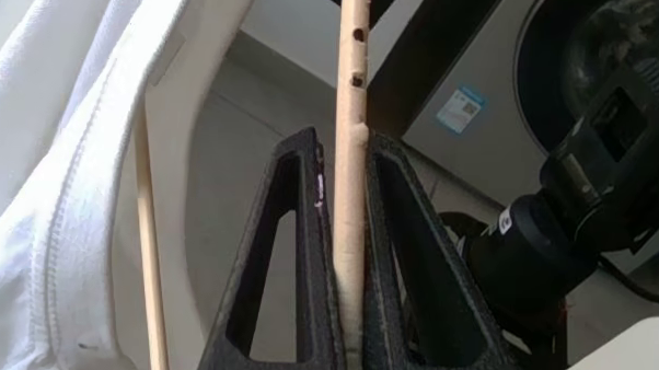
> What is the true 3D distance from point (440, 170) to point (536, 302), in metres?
~1.01 m
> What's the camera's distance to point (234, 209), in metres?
~1.26 m
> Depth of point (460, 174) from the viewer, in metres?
~1.59 m
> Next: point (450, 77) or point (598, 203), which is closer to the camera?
Point (598, 203)
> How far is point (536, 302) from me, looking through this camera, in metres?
~0.61 m
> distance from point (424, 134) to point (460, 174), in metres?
~0.13 m
